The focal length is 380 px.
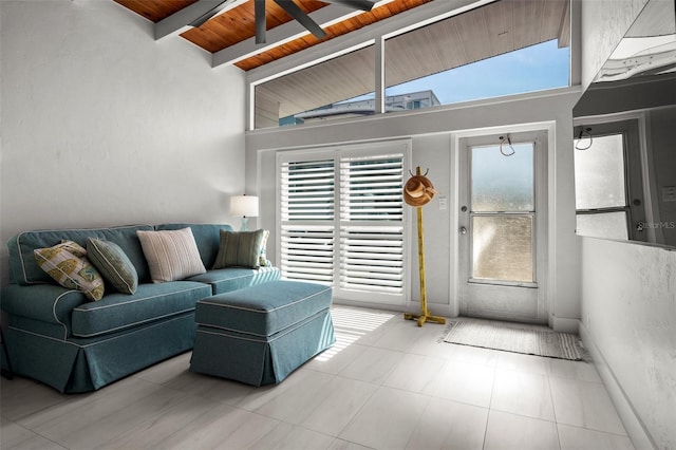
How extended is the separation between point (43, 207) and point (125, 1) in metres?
2.14

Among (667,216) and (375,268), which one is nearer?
(667,216)

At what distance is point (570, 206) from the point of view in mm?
3518

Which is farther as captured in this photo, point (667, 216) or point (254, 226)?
point (254, 226)

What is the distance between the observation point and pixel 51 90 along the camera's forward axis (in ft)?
10.3

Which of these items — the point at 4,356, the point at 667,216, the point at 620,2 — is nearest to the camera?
the point at 667,216

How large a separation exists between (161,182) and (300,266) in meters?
1.92

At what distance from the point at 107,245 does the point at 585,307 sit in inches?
152

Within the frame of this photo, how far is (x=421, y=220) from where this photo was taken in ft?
13.2

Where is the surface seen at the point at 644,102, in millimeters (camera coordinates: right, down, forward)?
(1048, -417, 1298)

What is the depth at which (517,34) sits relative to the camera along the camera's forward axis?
149 inches

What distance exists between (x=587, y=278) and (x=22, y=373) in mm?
4269

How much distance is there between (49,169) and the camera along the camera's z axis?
3141 millimetres

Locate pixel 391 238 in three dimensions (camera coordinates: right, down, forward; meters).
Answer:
(0.61, 0.15, 4.35)

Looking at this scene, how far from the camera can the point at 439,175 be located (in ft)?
13.5

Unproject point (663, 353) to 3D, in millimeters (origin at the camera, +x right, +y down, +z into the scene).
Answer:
(1296, 510, 1511)

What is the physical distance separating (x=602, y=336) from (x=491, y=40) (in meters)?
2.96

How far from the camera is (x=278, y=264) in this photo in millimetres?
5059

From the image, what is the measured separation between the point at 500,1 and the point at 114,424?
185 inches

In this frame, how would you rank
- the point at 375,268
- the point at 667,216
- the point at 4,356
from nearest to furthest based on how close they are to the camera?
the point at 667,216 < the point at 4,356 < the point at 375,268

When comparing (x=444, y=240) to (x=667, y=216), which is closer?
(x=667, y=216)

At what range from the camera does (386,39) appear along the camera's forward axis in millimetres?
4426

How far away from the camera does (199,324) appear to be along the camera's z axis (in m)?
2.64
